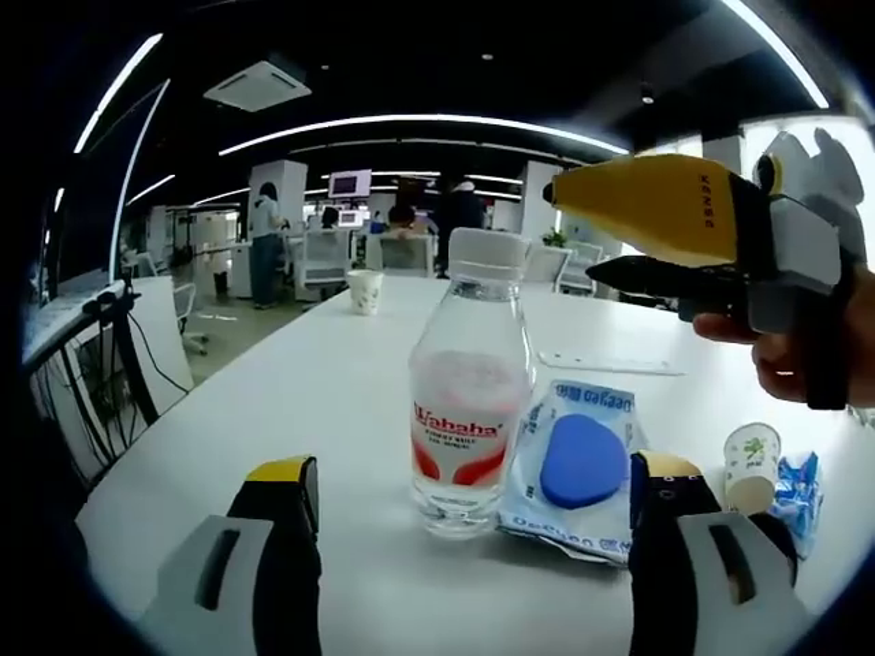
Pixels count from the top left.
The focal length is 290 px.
1. Determine which object is narrower in real life: the bottle located at column 472, row 369 or the white cap located at column 481, row 253.
The white cap
2. Which is it for the white paper cup located at column 365, row 283 to reach the white cap located at column 481, row 253: farther from the camera, or closer to it?
Closer
3. In the image, to move the white cap located at column 481, row 253 to the bottle located at column 472, row 369, is the direction down or up?
Down
